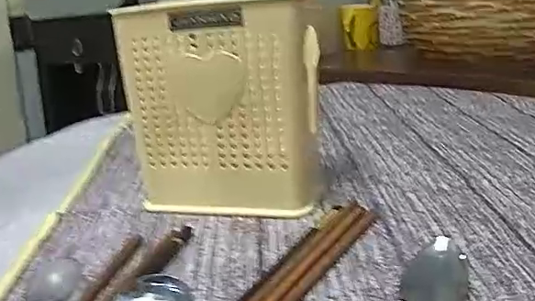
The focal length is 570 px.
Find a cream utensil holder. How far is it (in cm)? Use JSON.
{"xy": [220, 80], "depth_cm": 37.1}
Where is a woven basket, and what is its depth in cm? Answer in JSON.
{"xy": [450, 22], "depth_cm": 93.1}
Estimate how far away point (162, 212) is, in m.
0.42
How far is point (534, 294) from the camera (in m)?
0.29
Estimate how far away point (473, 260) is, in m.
0.33
